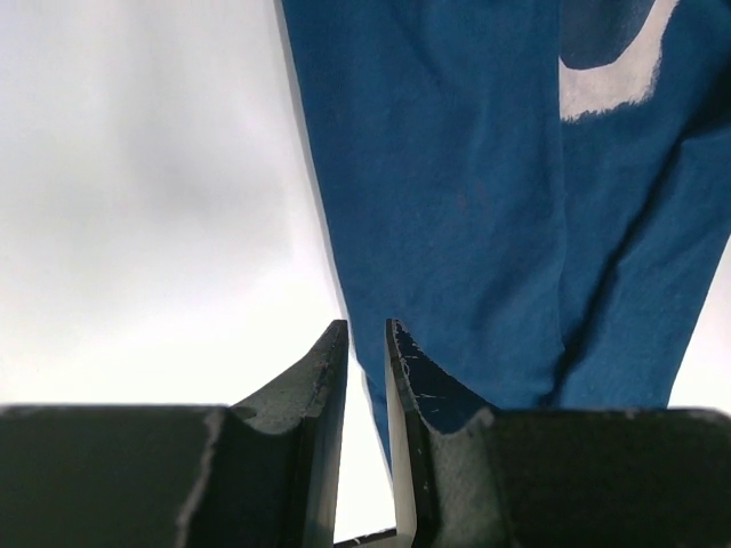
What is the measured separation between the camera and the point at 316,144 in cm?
18.8

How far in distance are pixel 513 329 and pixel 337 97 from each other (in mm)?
153

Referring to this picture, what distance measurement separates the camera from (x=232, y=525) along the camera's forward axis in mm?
37

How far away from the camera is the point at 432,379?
9.1 cm

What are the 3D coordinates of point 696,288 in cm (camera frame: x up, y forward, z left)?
(-0.6, 26.1, -20.2)

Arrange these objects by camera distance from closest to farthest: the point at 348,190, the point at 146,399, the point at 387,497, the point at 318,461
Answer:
the point at 318,461
the point at 348,190
the point at 146,399
the point at 387,497

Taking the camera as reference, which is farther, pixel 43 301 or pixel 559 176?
pixel 559 176

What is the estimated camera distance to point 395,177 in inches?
7.89

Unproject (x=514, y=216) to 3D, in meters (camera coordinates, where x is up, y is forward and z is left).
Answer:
(0.031, 0.219, -0.075)

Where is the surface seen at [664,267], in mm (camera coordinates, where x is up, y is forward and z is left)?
(6, 248, -173)

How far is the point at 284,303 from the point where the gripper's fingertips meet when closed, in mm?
76

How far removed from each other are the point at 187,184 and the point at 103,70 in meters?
0.050

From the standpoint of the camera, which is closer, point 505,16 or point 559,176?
point 505,16

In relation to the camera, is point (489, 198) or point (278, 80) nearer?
point (278, 80)

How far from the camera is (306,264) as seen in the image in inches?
8.29

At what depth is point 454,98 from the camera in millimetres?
190

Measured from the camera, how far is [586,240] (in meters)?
0.236

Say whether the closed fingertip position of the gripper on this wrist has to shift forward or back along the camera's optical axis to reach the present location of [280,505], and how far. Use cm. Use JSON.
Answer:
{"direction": "back", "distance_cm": 9.6}

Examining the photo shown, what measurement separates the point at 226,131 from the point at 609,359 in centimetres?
24.9

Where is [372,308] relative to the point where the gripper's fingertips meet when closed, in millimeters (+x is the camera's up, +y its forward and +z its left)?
(2, 74, -6)

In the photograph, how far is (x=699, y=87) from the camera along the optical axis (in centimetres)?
20.9

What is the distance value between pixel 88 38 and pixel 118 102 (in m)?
0.022

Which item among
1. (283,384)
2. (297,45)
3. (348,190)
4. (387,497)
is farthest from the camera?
(387,497)

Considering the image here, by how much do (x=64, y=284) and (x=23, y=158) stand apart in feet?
0.177

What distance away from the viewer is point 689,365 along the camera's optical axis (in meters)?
0.302

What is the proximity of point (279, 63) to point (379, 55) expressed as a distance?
0.041 m

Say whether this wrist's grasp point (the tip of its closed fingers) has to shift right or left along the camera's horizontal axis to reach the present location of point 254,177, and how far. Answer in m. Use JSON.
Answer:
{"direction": "left", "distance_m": 0.046}
